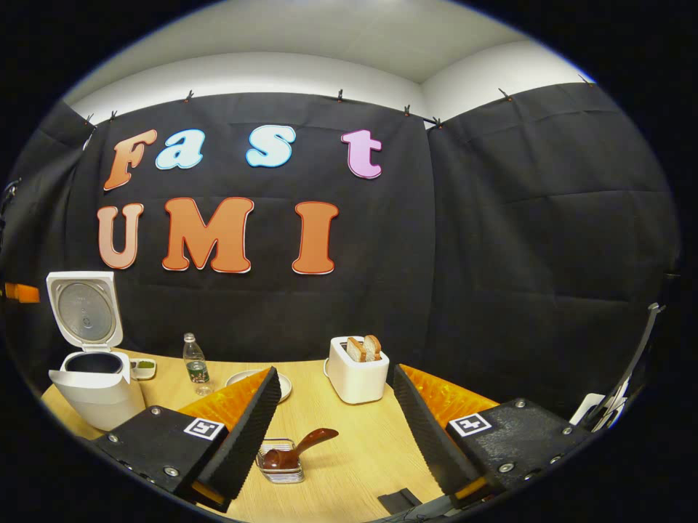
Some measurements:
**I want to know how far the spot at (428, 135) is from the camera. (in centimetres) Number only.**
106.3

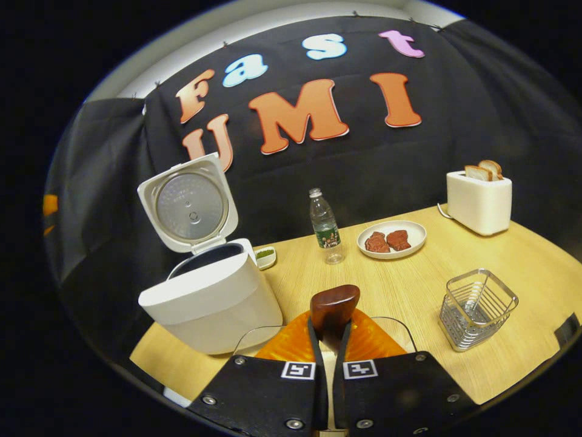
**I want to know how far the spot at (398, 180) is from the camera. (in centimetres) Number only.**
66.0

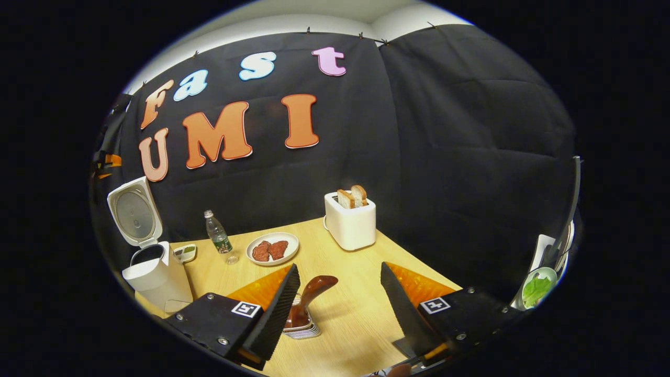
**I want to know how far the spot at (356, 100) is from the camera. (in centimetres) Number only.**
74.2

